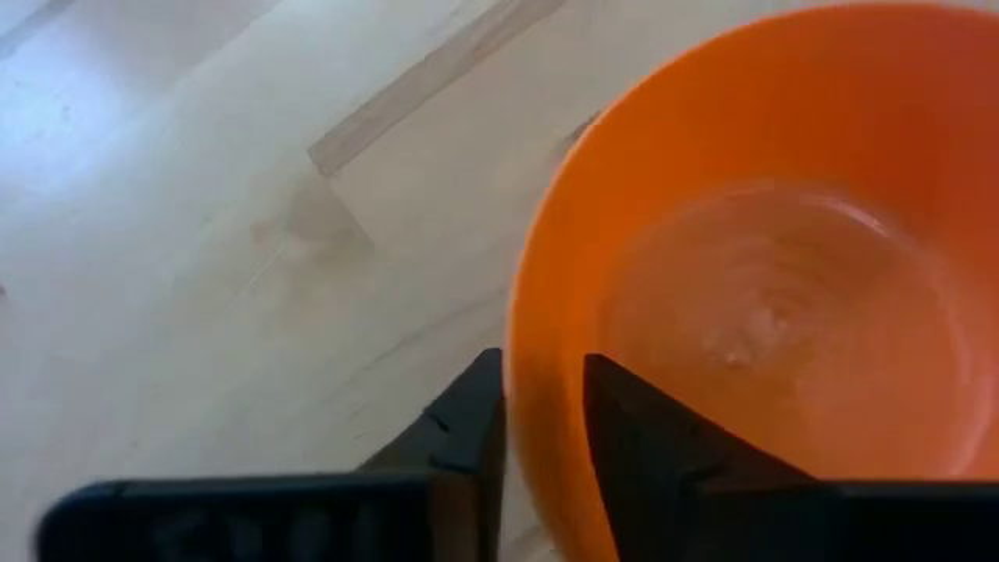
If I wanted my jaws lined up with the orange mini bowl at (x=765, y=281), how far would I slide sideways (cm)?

right: 5.4 cm

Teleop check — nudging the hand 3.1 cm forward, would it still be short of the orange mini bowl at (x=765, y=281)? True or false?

false

